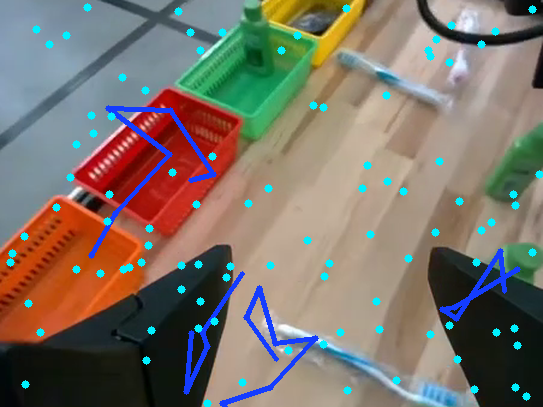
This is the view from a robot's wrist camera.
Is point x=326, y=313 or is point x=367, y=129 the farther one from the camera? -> point x=367, y=129
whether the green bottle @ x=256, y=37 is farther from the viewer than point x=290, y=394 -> yes
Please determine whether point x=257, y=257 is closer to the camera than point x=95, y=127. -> yes
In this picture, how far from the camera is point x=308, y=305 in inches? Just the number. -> 14.3
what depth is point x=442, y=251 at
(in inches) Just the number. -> 3.9
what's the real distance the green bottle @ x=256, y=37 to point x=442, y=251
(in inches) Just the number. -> 17.9
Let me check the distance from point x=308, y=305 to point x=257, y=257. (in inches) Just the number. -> 2.8
